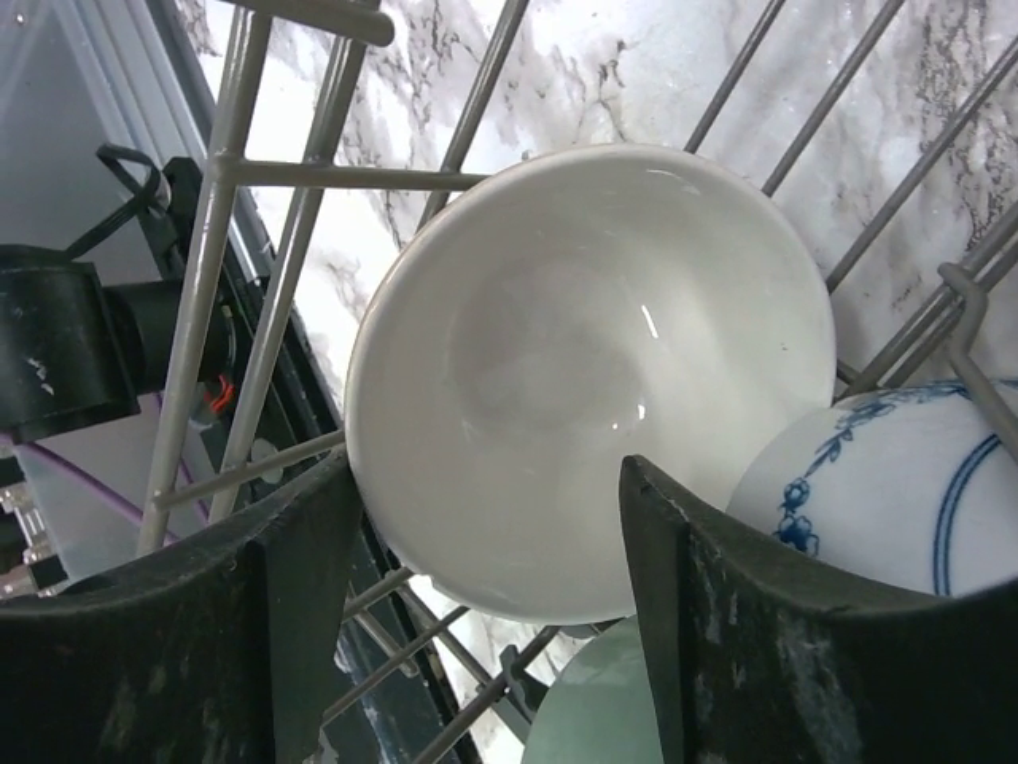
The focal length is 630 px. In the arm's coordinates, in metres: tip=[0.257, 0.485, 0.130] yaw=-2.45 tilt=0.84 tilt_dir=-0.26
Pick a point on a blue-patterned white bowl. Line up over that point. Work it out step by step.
Blue-patterned white bowl: at (893, 484)
Spot straight below the gripper: (544, 439)
Offset right in the image ≈ 0.082 m
Offset up in the image ≈ 0.011 m (as if seen from straight overhead; perspective puts the point's pixel below the landing spot)
Image right, in the arm's axes = (cos(yaw), sin(yaw)) = (cos(-2.45), sin(-2.45)) = (-0.770, -0.638)
Image up, in the arm's axes = (-sin(yaw), cos(yaw)) = (0.638, -0.770)
Move = offset right * image right + offset up * image up = 0.082 * (-0.770, -0.638) + 0.011 * (0.638, -0.770) = (-0.056, -0.061) m
Goal = tip + move = (0.257, 0.485) + (-0.056, -0.061) = (0.201, 0.424) m
Length of the move = sqrt((-0.056)^2 + (-0.061)^2) = 0.083 m
Already lined up (within 0.02 m)? 0.083 >= 0.02, so no
